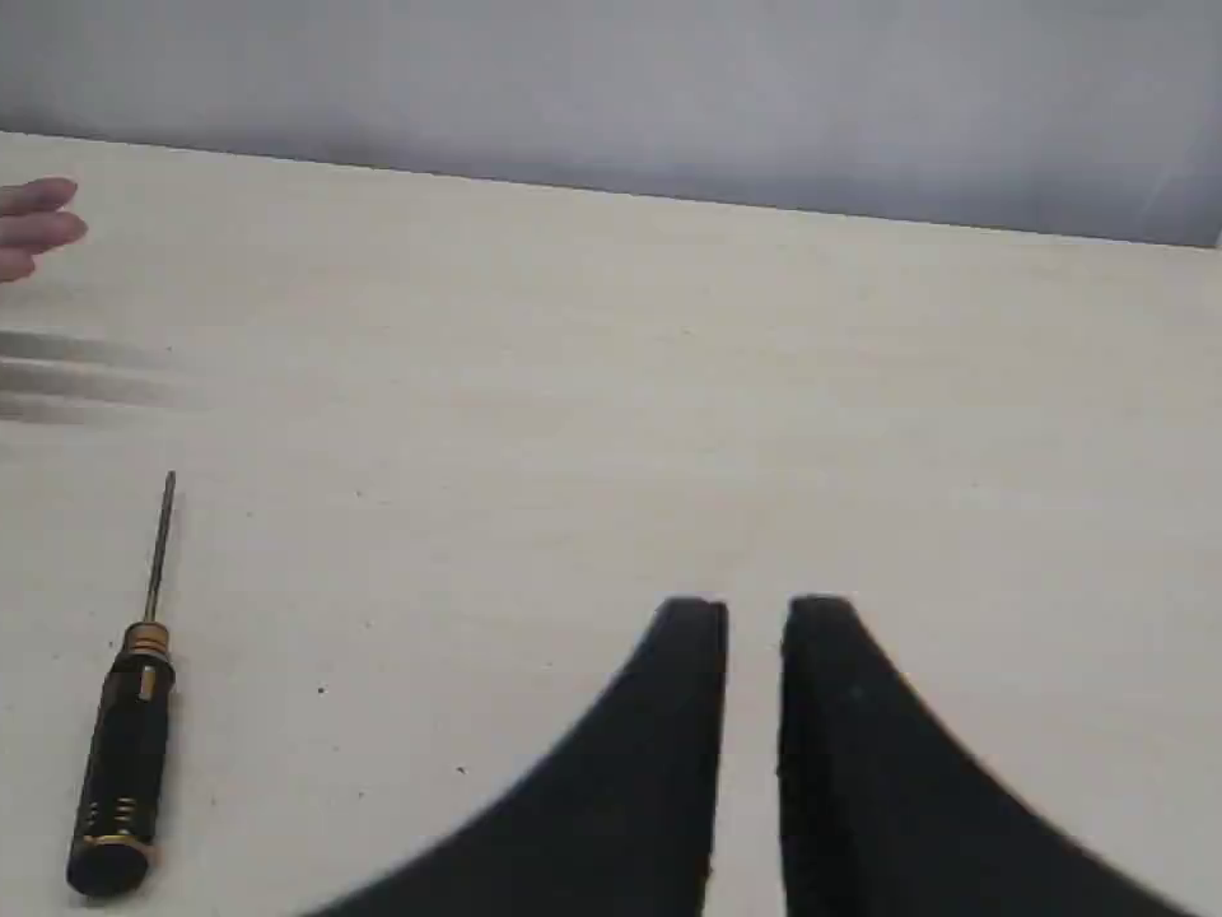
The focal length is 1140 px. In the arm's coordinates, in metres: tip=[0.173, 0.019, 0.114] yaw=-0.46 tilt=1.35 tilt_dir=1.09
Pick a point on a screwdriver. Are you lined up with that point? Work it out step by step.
Screwdriver: at (110, 851)
Spot straight below the gripper: below the picture
Error right in the picture ≈ -0.135 m
Error up in the picture ≈ 0.081 m
Picture right, in the arm's axes = (cos(yaw), sin(yaw)) = (cos(-0.46), sin(-0.46)) = (0.896, -0.444)
Picture up, in the arm's axes = (-sin(yaw), cos(yaw)) = (0.444, 0.896)
Move = error right · picture right + error up · picture up = -0.135 · (0.896, -0.444) + 0.081 · (0.444, 0.896) = (-0.085, 0.133) m
Target = tip + move = (0.173, 0.019) + (-0.085, 0.133) = (0.088, 0.152) m
Length of the move = √((-0.085)² + 0.133²) = 0.158 m
Lined up (within 0.02 m)? 0.158 ≥ 0.02, so no
